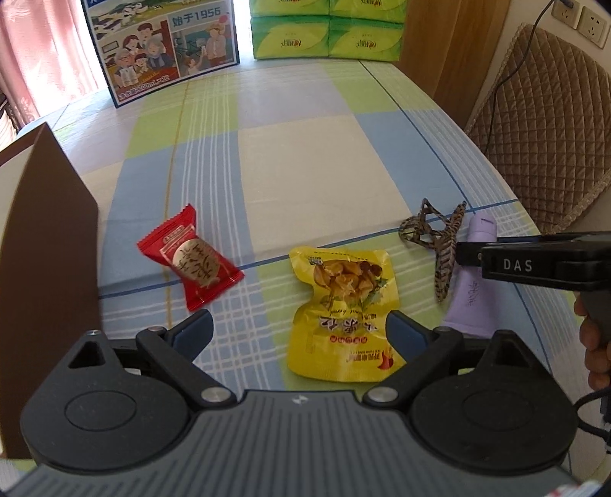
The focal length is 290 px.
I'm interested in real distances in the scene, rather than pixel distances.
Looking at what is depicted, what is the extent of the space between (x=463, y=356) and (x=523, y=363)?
0.072 ft

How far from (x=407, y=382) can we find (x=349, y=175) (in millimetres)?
231

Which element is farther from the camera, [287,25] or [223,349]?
[287,25]

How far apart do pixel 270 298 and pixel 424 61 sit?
697 mm

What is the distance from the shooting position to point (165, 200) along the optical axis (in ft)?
0.819

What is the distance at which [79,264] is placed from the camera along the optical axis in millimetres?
177

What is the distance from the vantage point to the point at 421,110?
345mm

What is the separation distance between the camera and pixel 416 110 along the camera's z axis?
343 millimetres

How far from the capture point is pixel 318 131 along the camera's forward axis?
12.04 inches

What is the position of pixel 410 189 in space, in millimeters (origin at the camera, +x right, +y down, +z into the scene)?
(109, -52, 263)

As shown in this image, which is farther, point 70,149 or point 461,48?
point 461,48

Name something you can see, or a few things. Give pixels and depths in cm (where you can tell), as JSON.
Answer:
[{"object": "red candy packet", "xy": [191, 260], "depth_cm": 18.7}, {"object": "tall brown box", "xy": [46, 260]}, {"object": "table", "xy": [305, 160], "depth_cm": 27.9}, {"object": "yellow snack pouch", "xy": [340, 317], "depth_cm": 18.2}]

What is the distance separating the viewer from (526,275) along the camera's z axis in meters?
0.129

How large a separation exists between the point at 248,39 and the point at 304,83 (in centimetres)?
15.9

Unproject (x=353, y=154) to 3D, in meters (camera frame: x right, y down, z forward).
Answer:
(0.056, -0.092, 0.286)

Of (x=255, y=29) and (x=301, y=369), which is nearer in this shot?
(x=301, y=369)

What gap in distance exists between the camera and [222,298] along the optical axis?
204 mm

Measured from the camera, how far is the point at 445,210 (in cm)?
25.1
